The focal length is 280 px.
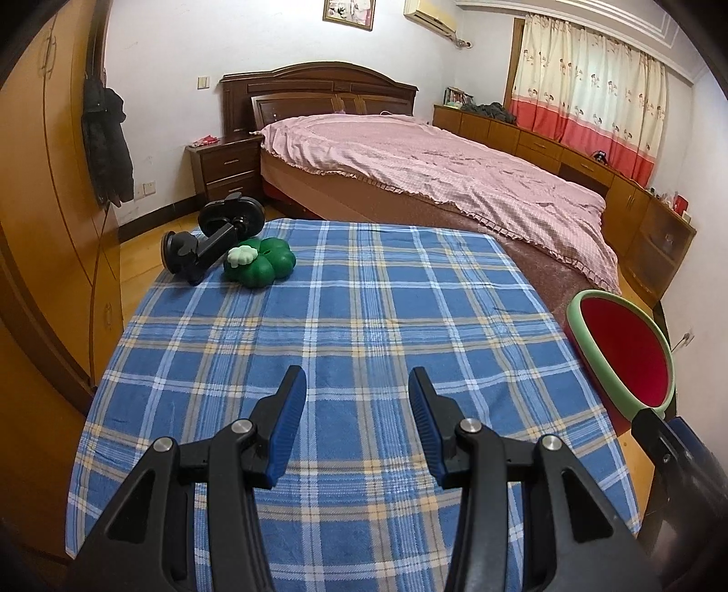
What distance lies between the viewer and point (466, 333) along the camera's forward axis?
29.6cm

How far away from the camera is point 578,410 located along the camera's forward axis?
0.217 m

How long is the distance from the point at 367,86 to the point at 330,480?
283.1 cm

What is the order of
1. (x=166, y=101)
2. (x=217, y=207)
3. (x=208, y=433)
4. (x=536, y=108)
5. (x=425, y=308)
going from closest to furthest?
(x=208, y=433) < (x=425, y=308) < (x=217, y=207) < (x=166, y=101) < (x=536, y=108)

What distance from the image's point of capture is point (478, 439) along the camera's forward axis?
0.070 metres

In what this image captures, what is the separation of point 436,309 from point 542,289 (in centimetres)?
59.8

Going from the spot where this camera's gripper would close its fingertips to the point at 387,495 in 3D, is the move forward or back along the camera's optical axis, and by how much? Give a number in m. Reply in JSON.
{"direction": "forward", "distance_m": 0.038}

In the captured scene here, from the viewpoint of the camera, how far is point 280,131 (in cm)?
148.1

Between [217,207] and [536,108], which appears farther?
[536,108]

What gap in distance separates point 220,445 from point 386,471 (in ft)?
0.519

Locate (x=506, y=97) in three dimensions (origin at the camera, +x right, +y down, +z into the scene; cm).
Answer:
(177.6, -248.5, 238.9)

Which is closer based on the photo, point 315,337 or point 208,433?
point 208,433

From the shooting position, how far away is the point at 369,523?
15.2 cm

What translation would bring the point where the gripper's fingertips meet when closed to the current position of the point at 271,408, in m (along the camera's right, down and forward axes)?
(-0.030, 0.001, -0.044)

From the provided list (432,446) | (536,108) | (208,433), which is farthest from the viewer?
(536,108)

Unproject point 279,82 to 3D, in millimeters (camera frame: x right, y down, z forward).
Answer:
(-607, -1628, 1540)

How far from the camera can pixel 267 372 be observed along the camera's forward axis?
242 mm

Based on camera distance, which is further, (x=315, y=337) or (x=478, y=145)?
(x=478, y=145)

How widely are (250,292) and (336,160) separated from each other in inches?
40.97

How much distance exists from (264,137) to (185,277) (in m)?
1.568

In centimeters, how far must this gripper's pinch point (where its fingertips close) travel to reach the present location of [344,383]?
11.8

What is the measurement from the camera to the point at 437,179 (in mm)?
952

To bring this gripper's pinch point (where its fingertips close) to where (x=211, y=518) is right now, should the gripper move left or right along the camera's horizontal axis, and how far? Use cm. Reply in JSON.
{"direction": "left", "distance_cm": 3.3}

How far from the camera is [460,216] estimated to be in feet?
2.750

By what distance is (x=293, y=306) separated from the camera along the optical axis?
309 millimetres

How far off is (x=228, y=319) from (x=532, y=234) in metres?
0.824

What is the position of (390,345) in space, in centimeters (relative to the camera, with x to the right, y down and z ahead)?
(3.0, 4.4, 27.8)
